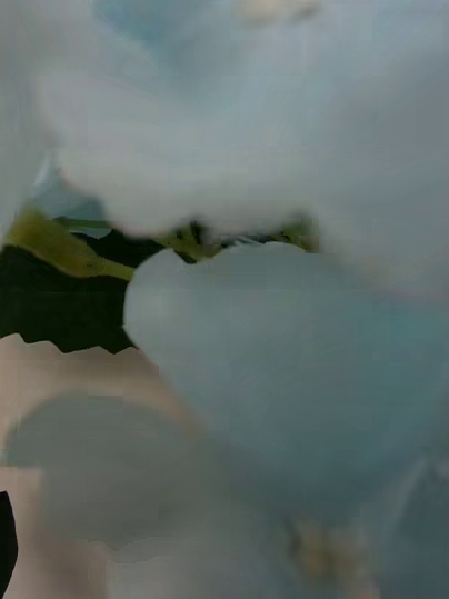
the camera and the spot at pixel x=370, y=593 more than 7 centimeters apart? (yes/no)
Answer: Yes
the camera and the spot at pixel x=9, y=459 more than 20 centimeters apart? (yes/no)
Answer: No
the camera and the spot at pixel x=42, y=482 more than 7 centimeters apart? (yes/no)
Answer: Yes
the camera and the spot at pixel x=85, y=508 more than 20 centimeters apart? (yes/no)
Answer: No
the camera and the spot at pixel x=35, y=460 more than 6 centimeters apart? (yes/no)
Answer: Yes
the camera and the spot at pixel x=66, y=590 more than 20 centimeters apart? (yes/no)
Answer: No
